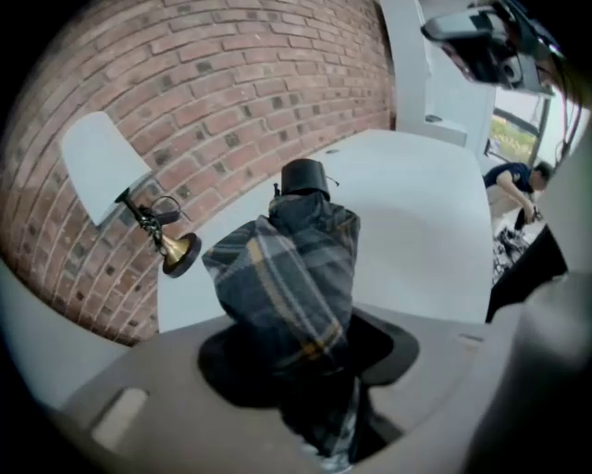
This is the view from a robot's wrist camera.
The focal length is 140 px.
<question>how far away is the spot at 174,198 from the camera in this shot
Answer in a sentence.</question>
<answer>Relative to the camera, the spot at 174,198 sits at a depth of 29 centimeters.</answer>
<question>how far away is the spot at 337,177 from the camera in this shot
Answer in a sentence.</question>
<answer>Relative to the camera, the spot at 337,177 sits at a depth of 37 centimeters.</answer>
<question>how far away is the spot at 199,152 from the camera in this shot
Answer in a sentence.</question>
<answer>Relative to the camera, the spot at 199,152 sits at a depth of 29 centimeters.</answer>
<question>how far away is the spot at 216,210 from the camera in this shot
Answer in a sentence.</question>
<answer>Relative to the camera, the spot at 216,210 sits at a depth of 39 centimeters.</answer>
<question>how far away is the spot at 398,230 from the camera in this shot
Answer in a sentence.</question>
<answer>Relative to the camera, the spot at 398,230 sits at a depth of 21 centimeters.</answer>
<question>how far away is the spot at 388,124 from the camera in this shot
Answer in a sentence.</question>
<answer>Relative to the camera, the spot at 388,124 sits at a depth of 88 centimeters.</answer>
